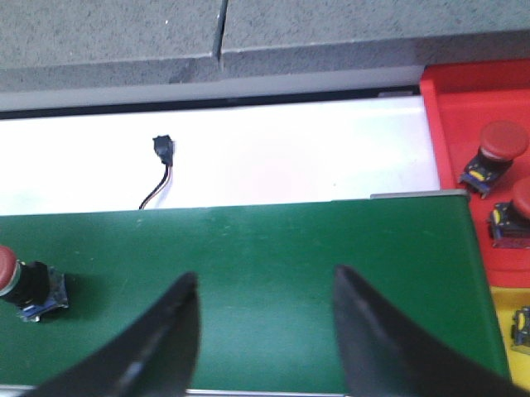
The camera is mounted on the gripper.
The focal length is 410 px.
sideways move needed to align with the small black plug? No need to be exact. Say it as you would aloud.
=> Left twelve centimetres
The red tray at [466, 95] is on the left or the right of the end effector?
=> Right
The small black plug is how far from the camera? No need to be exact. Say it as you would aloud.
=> Forty-eight centimetres
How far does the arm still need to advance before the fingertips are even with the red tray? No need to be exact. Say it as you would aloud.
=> Thirty-eight centimetres
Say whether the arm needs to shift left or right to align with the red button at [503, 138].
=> Right
